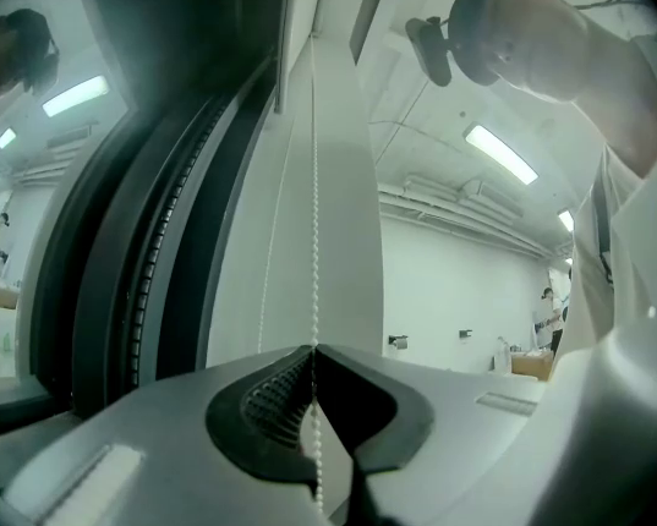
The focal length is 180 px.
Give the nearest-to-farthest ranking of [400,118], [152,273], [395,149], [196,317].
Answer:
1. [152,273]
2. [196,317]
3. [400,118]
4. [395,149]

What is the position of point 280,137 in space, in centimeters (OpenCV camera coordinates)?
(-8.8, -23.9, 30.1)

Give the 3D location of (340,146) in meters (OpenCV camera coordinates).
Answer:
(0.027, -0.230, 0.327)

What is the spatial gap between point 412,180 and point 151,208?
7.811 feet

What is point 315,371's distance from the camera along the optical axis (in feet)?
0.330

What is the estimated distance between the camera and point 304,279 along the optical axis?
24.1 centimetres

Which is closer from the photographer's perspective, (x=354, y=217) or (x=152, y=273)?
(x=152, y=273)

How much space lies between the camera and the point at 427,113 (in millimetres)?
1265

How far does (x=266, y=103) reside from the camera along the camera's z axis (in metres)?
0.275

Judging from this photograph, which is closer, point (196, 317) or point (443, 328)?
point (196, 317)

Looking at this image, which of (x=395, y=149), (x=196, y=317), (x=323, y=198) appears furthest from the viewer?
(x=395, y=149)

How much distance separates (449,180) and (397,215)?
0.824 metres

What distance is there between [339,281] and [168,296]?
0.211 meters

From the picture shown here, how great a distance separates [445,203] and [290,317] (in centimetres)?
251.6

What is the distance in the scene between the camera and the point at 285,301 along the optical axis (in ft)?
0.750

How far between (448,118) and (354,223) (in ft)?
6.250

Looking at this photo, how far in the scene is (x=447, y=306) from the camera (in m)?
2.230

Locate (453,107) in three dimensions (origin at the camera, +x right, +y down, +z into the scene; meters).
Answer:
(1.108, -1.332, 1.144)

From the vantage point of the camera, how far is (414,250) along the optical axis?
91.82 inches

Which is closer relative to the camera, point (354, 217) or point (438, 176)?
point (354, 217)

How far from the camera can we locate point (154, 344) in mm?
129

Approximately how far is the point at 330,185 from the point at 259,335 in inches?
9.90

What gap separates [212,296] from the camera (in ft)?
0.639
